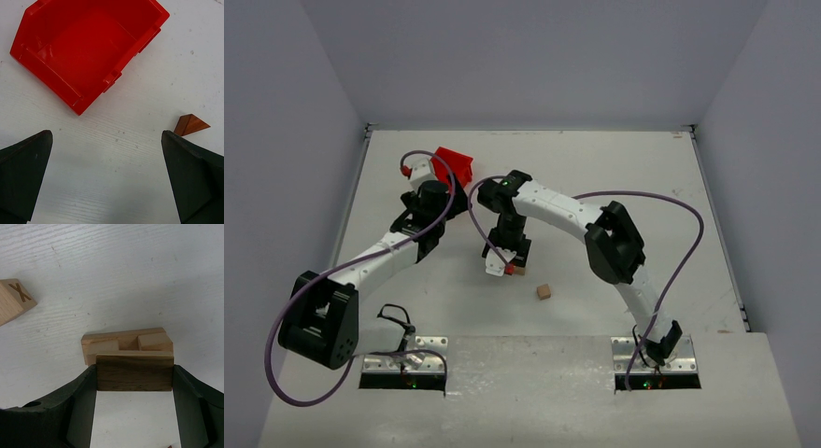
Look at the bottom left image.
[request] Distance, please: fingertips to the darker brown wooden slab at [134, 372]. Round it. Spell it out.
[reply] Two centimetres
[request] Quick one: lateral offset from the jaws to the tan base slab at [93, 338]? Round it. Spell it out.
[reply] Left: four centimetres
